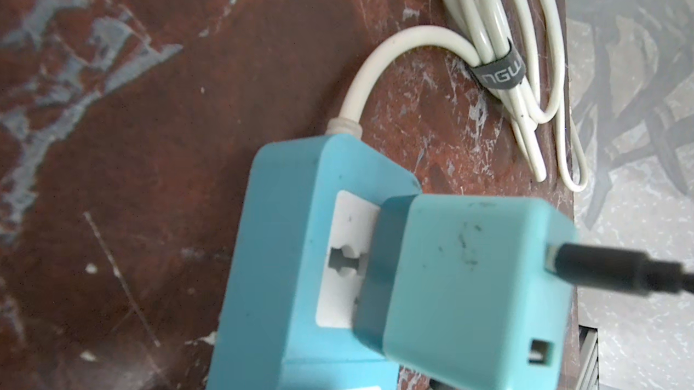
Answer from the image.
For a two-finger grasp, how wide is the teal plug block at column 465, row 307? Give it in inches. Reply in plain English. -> Probably around 1.9 in.
